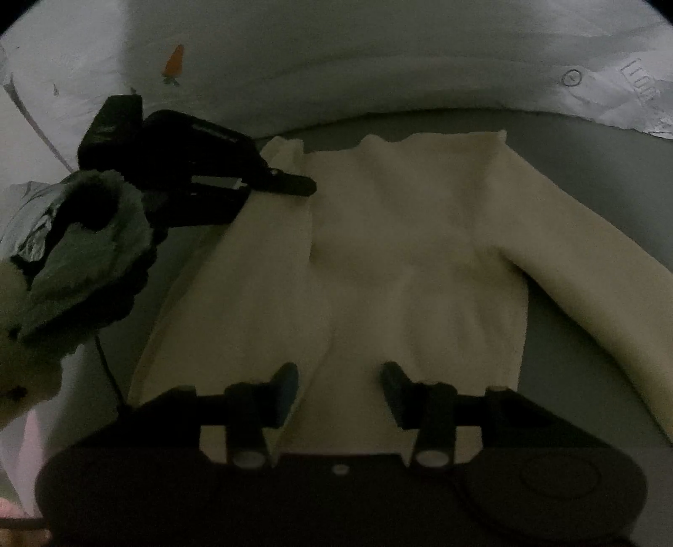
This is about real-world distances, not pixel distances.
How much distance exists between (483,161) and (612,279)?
0.505 ft

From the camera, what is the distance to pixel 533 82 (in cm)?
26.0

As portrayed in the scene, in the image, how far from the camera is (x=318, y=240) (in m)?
0.241

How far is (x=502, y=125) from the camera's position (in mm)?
306

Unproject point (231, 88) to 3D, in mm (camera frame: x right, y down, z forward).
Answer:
(-158, -283, 349)

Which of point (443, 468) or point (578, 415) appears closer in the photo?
point (443, 468)

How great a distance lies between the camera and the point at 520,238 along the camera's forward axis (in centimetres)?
19.6

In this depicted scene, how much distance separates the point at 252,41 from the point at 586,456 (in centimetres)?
45.1

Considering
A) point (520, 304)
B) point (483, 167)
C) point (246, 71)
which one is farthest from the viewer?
point (246, 71)

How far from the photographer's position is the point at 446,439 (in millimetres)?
63

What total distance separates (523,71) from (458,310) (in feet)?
1.005

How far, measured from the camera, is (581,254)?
181mm

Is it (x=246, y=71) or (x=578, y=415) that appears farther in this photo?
(x=246, y=71)

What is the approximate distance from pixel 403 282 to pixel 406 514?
0.177 m

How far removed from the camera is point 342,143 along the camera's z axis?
0.356 metres

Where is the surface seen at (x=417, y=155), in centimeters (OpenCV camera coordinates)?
(7.1, -13.4, 28.1)

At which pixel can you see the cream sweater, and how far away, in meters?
(404,252), 0.220 meters

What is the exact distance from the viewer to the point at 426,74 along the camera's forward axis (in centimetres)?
29.0
